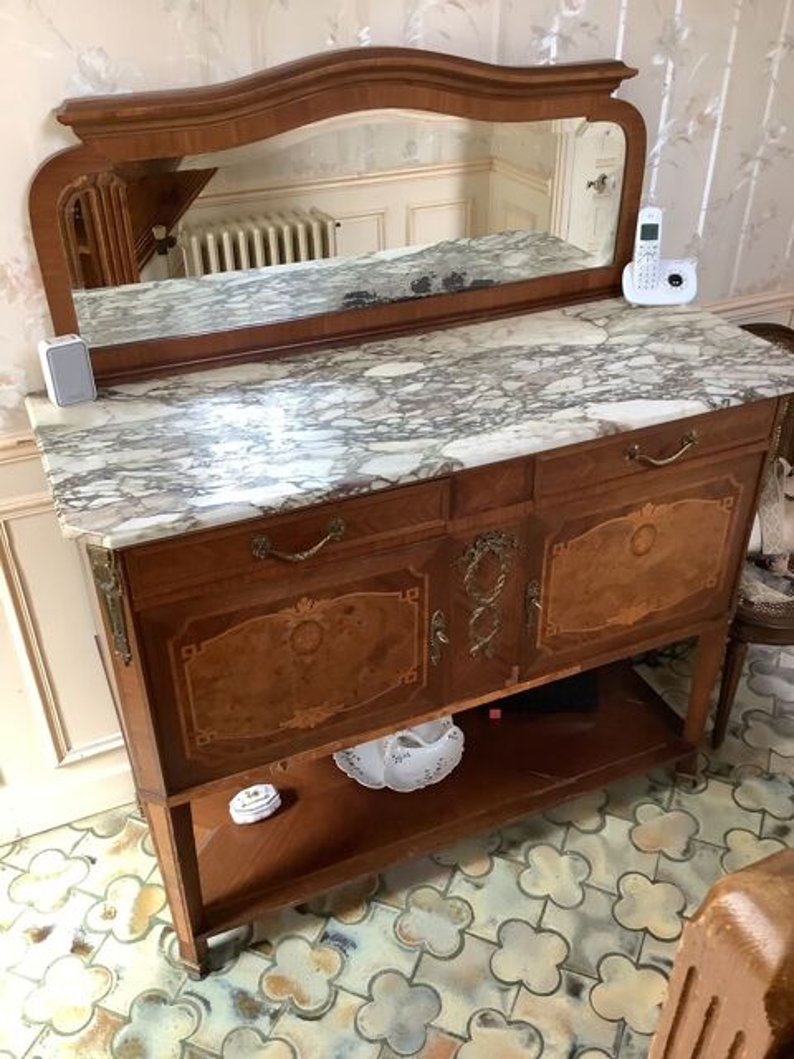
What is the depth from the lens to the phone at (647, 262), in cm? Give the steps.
Edges: (655, 207), (655, 307)
Actual size across the line of sight ≈ 18.7 cm
Size in the image = 307 - 207 = 100 px
Focal length ≈ 950 px
Depth = focal length · actual size / size in the image = 950 · 18.7 / 100 = 177.7 cm
